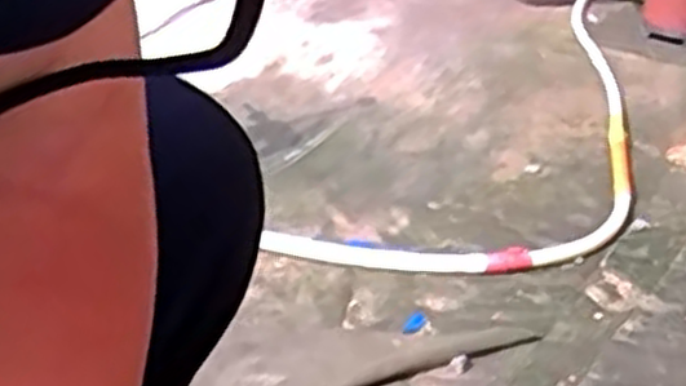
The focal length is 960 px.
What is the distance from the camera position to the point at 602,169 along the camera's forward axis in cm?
133.8

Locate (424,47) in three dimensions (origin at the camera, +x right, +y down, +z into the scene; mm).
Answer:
(149, -268, 1747)

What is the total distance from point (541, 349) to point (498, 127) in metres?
0.57

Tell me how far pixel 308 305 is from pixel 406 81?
0.69m

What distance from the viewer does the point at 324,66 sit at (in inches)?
67.05

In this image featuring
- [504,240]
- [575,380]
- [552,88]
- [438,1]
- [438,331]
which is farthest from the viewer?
[438,1]

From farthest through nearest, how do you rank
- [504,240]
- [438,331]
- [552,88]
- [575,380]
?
[552,88], [504,240], [438,331], [575,380]

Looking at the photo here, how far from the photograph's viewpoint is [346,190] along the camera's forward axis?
140.3cm

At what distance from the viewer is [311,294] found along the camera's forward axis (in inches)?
43.90

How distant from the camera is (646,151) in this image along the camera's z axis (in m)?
1.38

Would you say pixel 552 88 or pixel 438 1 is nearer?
pixel 552 88

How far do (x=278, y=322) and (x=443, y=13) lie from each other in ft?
3.10

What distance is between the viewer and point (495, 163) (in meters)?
1.40

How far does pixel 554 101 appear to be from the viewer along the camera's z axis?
148.2 centimetres

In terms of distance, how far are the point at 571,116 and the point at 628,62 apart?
0.633ft

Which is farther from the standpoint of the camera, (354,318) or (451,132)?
(451,132)

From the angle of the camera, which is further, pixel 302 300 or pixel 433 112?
pixel 433 112

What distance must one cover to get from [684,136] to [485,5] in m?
0.62

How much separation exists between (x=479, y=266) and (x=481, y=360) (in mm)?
189

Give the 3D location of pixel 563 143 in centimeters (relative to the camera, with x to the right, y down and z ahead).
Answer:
(33.4, -7.4, 142.2)

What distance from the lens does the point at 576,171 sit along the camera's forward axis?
135.3cm

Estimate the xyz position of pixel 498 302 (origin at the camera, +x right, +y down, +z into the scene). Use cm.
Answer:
(17.7, 12.6, 108.4)

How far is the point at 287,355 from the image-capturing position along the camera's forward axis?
1.02 meters
